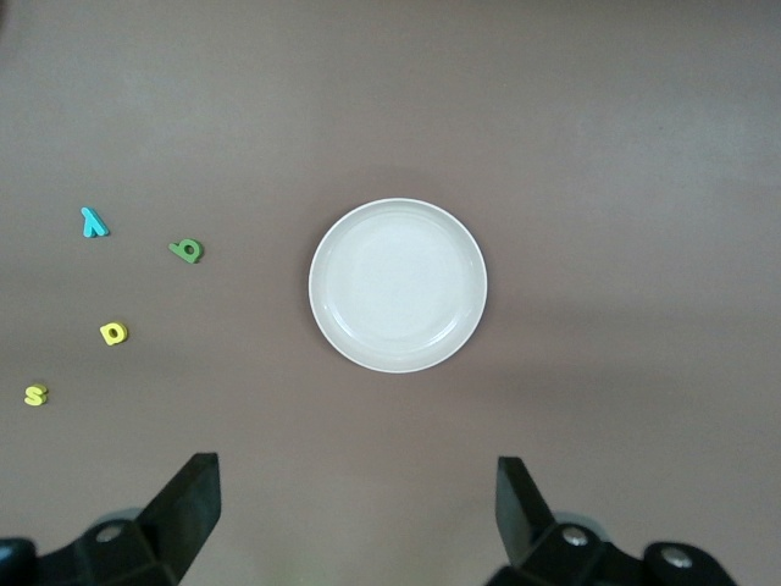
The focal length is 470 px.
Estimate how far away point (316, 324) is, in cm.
55.7
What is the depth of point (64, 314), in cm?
55.1
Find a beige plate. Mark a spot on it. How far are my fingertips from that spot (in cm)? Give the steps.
Where the fingertips would meet: at (362, 466), depth ≈ 16.4 cm
Beige plate: at (398, 286), depth ≈ 54.4 cm
Ahead = object depth - fingertip depth = 54.4 - 16.4 = 38.0 cm
Right of the fingertips ≈ 1.6 cm
Down from the fingertips ≈ -7.0 cm
Distance = sqrt(ahead^2 + right^2 + down^2) = sqrt(38.0^2 + 1.6^2 + (-7.0)^2) = 38.7 cm
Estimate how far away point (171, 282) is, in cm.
54.5
